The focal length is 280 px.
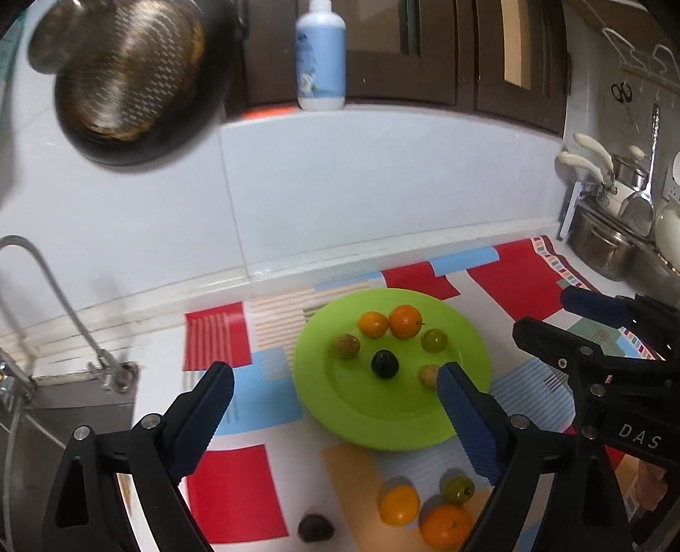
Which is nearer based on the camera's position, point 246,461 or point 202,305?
point 246,461

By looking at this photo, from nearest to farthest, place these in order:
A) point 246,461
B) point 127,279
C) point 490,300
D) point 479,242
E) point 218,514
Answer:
1. point 218,514
2. point 246,461
3. point 127,279
4. point 490,300
5. point 479,242

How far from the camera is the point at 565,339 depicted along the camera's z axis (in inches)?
3.72

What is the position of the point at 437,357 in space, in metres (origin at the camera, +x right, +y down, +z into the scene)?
(0.112, 0.092, 0.294)

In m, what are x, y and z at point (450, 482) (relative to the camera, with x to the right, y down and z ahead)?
(0.093, 0.168, 0.168)

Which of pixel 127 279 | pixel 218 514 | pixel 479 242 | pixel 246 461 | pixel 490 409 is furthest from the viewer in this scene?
pixel 479 242

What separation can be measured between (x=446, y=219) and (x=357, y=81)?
10.01 inches

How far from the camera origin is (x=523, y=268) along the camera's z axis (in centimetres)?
43.5

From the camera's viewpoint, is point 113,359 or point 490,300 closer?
point 113,359

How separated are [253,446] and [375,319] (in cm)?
19.0

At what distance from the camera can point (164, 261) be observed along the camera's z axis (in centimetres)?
31.0

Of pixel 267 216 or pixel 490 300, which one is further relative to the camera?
pixel 490 300

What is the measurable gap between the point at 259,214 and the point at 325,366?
0.19m

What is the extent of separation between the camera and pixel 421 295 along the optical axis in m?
0.36

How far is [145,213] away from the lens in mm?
267

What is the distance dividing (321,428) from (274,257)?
8.85 inches

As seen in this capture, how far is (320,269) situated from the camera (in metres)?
0.38

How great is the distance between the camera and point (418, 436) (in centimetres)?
21.0

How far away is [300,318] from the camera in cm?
35.2

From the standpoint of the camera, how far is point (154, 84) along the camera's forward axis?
6.44 inches

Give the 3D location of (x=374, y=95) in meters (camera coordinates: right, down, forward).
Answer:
(0.051, -0.262, 0.339)

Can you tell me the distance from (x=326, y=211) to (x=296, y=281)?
0.339 ft

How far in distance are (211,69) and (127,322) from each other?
351mm
